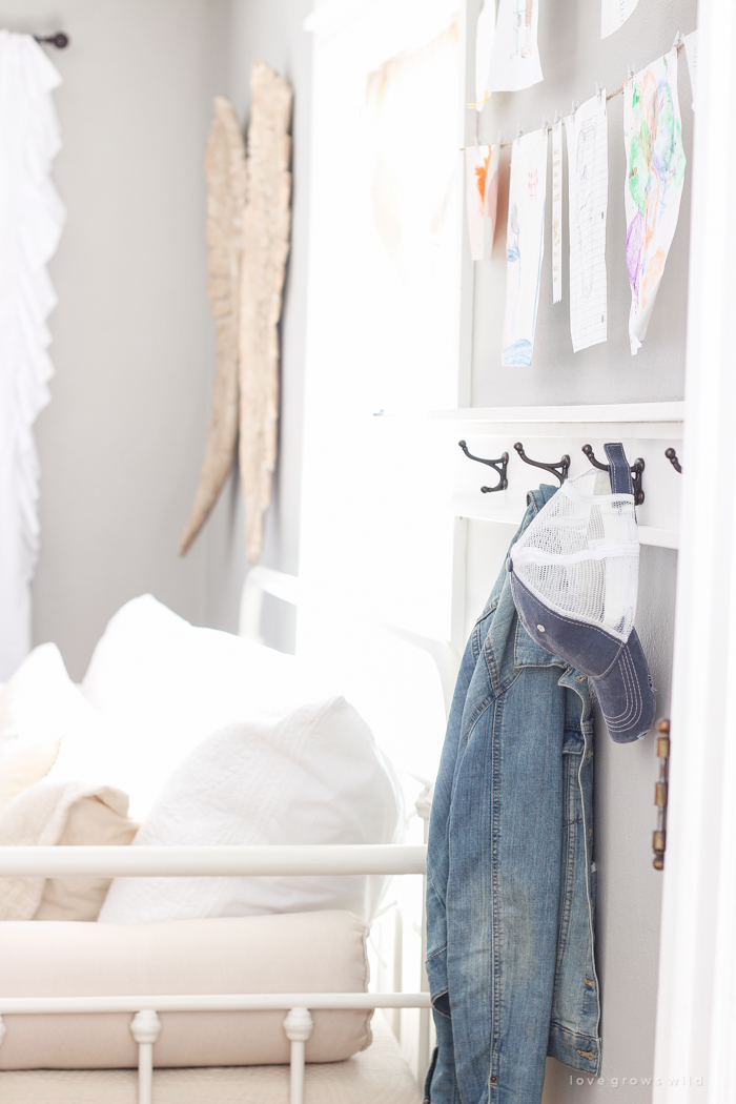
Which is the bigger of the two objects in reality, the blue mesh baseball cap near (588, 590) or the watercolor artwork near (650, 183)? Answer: the watercolor artwork
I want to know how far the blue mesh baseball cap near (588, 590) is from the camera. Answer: 5.4ft
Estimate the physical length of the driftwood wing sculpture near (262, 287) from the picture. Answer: 3.4ft
